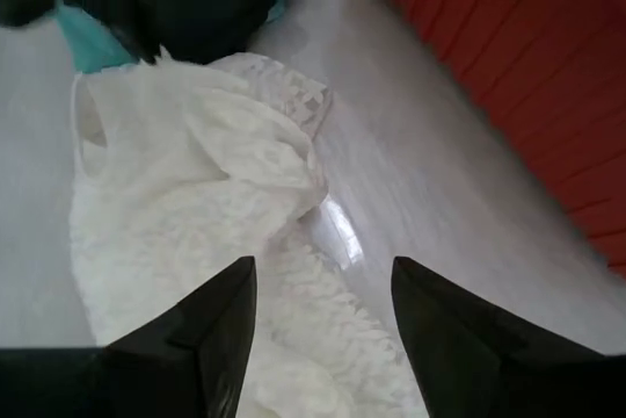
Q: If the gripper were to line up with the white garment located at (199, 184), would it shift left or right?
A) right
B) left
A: B
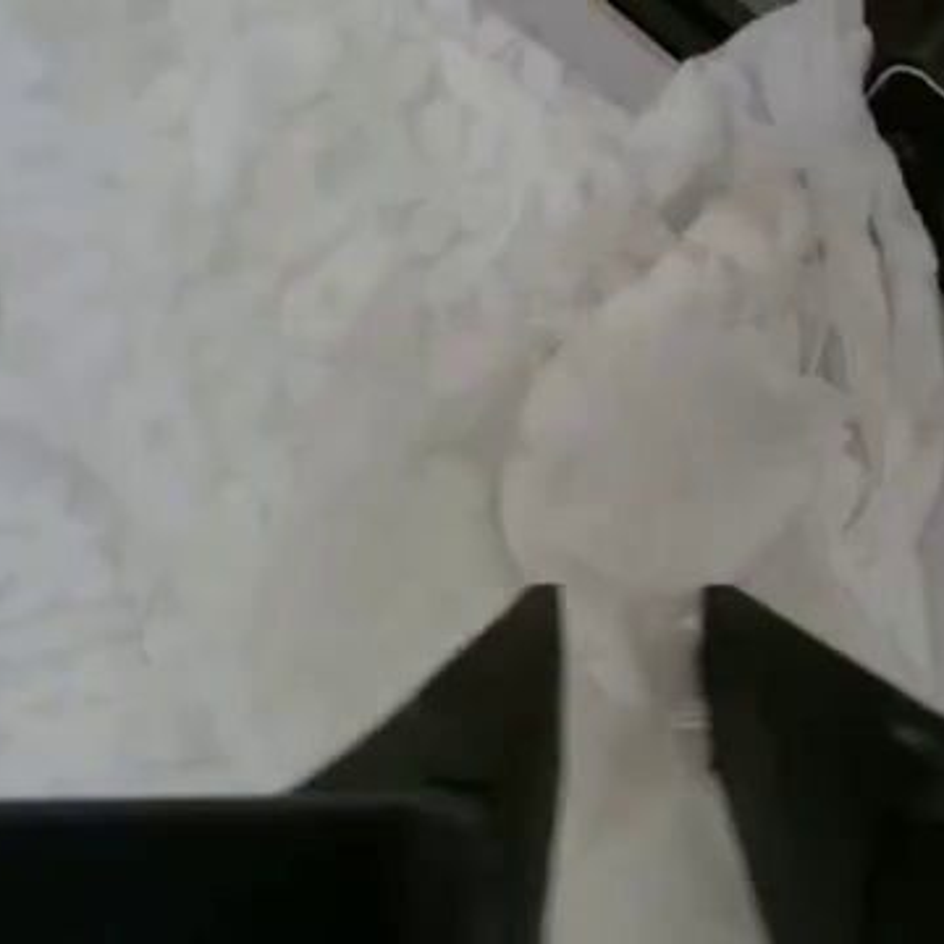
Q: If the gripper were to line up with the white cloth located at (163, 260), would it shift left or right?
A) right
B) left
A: B
